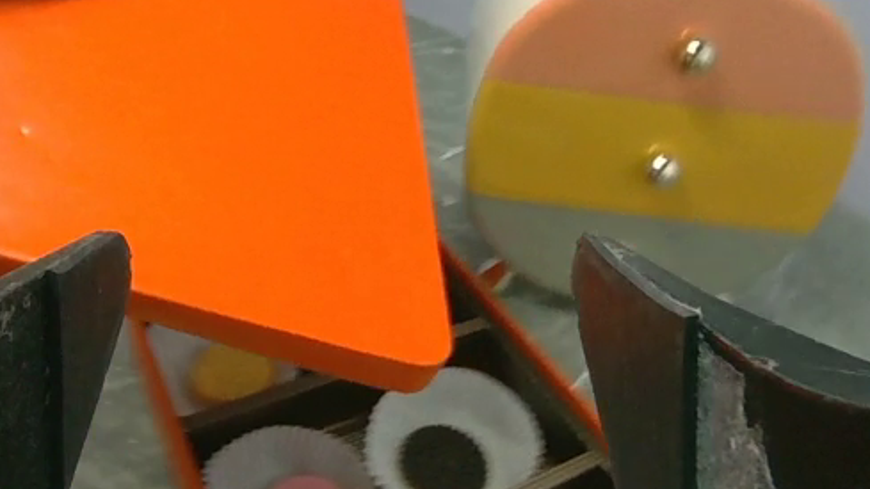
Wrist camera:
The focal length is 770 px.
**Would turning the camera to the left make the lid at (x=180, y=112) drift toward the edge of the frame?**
no

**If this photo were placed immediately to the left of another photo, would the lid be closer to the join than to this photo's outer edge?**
no

